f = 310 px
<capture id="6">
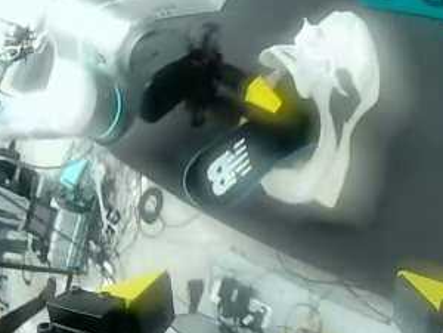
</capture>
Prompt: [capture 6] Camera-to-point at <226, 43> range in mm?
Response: 587 mm.

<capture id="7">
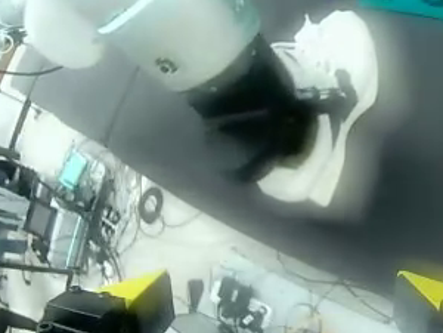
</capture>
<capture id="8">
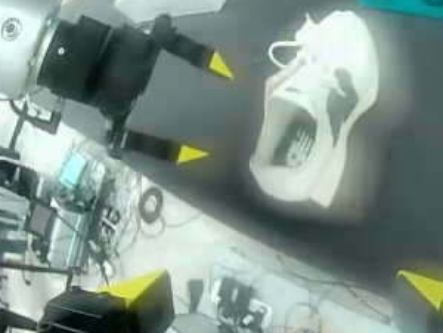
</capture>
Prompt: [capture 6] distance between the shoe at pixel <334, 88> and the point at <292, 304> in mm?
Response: 890 mm.

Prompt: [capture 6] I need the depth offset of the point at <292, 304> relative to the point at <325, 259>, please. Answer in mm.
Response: 640 mm.

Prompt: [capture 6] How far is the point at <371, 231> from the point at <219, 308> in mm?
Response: 939 mm.

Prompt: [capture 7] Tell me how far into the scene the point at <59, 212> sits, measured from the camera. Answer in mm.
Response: 1830 mm.

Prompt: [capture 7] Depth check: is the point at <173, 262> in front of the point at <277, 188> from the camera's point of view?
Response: No.

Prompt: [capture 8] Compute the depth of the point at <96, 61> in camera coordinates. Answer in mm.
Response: 229 mm.

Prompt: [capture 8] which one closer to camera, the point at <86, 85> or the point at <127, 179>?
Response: The point at <86, 85>.

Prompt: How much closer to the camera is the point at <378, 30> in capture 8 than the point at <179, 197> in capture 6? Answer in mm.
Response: 151 mm.

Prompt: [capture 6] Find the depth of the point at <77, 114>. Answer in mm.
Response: 358 mm.

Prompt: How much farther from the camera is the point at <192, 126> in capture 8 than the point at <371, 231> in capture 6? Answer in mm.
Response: 234 mm.

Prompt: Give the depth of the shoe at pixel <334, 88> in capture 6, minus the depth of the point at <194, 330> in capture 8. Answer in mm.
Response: -722 mm.

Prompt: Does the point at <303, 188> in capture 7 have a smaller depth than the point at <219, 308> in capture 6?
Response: Yes.

